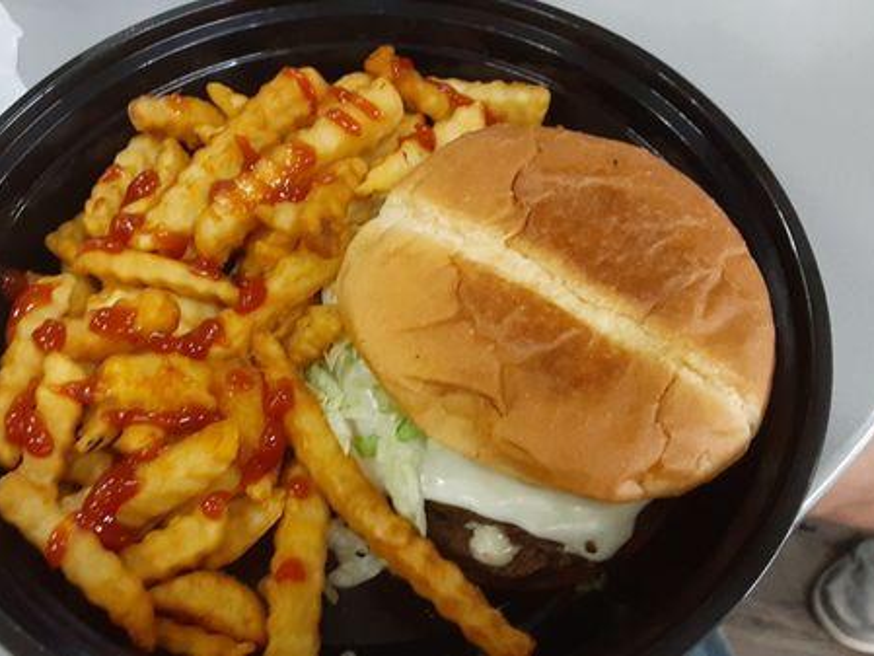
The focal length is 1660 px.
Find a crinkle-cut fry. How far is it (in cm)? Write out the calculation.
Position in the image: (296, 164)
Opposite edges: (195, 242), (394, 90)
Size in the image = √((394 − 195)² + (242 − 90)²) = 250 px
True size ≈ 6.2 cm
Depth = focal length × true size ÷ size in the image = 1660 × 6.2 ÷ 250 = 41.2 cm
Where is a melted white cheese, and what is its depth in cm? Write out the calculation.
Position in the image: (528, 505)
Opposite edges: (421, 468), (629, 538)
Size in the image = √((629 − 421)² + (538 − 468)²) = 219 px
True size ≈ 5.1 cm
Depth = focal length × true size ÷ size in the image = 1660 × 5.1 ÷ 219 = 38.7 cm
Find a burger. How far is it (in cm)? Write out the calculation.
Position in the image: (542, 351)
Opposite edges: (331, 581), (701, 191)
Size in the image = √((701 − 331)² + (581 − 191)²) = 538 px
True size ≈ 12.1 cm
Depth = focal length × true size ÷ size in the image = 1660 × 12.1 ÷ 538 = 37.3 cm
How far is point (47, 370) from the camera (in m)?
0.387
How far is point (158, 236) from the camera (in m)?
0.406
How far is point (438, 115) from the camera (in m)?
0.432
